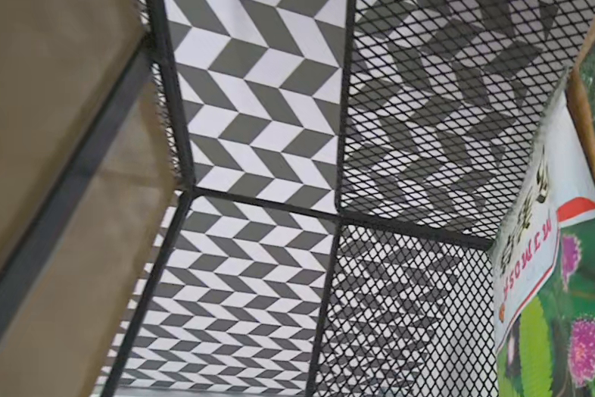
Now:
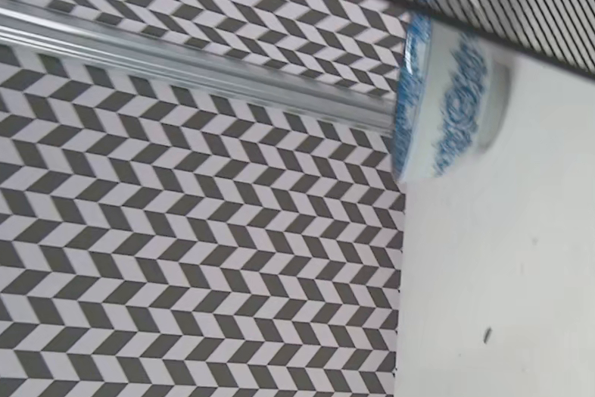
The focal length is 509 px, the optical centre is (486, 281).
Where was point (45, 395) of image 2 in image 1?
out of view
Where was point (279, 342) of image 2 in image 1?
out of view
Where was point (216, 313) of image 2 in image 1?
out of view
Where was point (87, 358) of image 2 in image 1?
out of view
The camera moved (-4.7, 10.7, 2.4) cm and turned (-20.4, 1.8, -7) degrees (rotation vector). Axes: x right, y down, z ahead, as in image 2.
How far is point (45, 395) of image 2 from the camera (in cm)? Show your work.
Same point in image 1: out of view, so can't triangulate
Depth ≈ 50.7 cm
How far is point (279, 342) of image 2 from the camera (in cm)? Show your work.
Same point in image 1: out of view, so can't triangulate
Depth ≈ 60.9 cm
